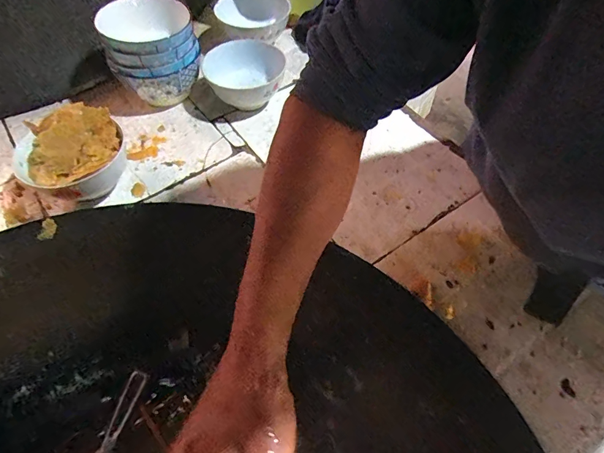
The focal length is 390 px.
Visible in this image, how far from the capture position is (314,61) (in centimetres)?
32.4

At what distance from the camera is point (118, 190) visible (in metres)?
0.512

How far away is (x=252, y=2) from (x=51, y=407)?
700 mm

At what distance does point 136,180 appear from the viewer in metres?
0.521

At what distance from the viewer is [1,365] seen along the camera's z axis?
46.5 centimetres

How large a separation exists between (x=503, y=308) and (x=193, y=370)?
0.387m

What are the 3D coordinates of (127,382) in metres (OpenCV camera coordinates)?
(-0.224, 0.200, 0.499)

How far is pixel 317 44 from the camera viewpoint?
31.8 centimetres

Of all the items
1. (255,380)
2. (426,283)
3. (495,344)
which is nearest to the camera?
(255,380)

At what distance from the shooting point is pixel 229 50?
60.0 cm

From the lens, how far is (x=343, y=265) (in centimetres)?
45.5

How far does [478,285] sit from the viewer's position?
0.433 metres

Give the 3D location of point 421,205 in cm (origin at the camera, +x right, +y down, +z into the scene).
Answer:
(15.3, -2.6, 49.6)

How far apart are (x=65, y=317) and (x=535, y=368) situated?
21.06 inches

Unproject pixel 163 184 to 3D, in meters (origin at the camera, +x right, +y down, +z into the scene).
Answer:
(-0.184, -0.056, 0.518)

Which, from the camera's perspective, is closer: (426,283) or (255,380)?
(255,380)

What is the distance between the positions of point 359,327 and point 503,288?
0.536 feet

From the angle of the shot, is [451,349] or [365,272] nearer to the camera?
[451,349]

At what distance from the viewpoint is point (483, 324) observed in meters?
0.406

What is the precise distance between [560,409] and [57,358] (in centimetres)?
56.0

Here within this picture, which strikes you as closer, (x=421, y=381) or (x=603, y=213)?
(x=603, y=213)

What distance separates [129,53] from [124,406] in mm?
455

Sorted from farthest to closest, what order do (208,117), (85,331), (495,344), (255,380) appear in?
(208,117), (85,331), (495,344), (255,380)
